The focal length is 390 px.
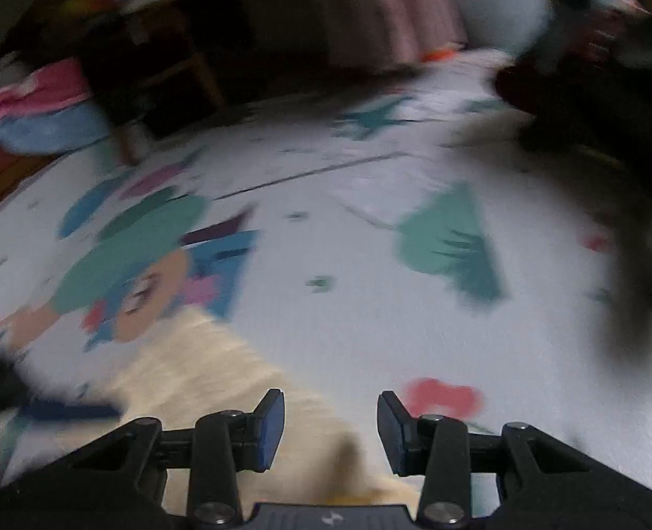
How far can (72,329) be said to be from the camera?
1.701 ft

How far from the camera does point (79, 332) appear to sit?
0.502 m

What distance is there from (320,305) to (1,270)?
0.797 metres

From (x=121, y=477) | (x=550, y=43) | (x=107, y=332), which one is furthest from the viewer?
(x=107, y=332)

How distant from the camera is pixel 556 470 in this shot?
6.6cm

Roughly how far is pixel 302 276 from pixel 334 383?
13.9 centimetres

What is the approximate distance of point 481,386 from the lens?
0.235 metres

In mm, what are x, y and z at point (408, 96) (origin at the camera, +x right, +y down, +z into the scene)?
(170, -359, 765)

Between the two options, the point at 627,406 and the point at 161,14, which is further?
the point at 161,14

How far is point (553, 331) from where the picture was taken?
0.809 feet

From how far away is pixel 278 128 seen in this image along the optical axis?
33.57 inches

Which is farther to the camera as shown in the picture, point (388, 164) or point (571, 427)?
point (388, 164)

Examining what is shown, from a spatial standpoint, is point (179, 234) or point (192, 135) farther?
point (192, 135)

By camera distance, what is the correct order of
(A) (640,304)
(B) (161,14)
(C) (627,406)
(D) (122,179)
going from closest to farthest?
(C) (627,406) < (A) (640,304) < (B) (161,14) < (D) (122,179)

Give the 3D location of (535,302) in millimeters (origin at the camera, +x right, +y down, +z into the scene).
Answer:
(161, 25, 272)

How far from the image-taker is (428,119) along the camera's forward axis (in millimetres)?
622

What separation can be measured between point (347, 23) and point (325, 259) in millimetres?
696

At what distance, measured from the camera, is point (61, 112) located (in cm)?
87.8

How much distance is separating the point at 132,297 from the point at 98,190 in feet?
2.376

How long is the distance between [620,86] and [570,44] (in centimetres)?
7.4

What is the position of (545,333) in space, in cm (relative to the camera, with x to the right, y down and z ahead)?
(15.7, 4.6, 24.7)

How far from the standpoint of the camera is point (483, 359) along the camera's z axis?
25.1 cm

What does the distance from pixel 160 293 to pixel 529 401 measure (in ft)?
1.432
